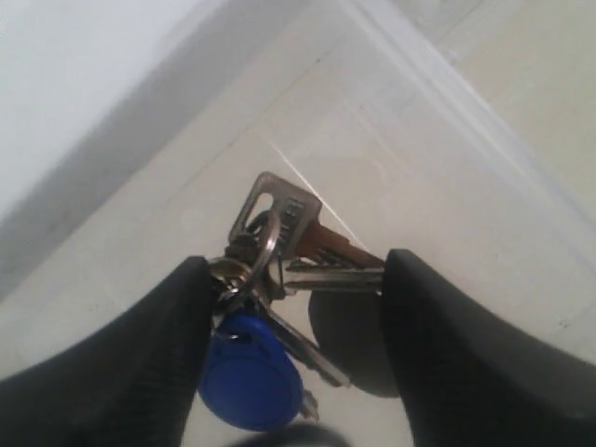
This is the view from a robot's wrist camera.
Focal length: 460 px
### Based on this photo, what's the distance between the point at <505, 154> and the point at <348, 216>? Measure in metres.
0.101 m

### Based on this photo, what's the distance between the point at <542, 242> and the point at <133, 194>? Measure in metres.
0.264 m

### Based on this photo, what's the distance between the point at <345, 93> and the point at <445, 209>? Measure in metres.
0.097 m

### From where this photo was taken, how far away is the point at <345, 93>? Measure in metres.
0.298 m

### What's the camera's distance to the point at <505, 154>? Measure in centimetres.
27.8 cm

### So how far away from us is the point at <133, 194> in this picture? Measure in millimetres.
323 mm

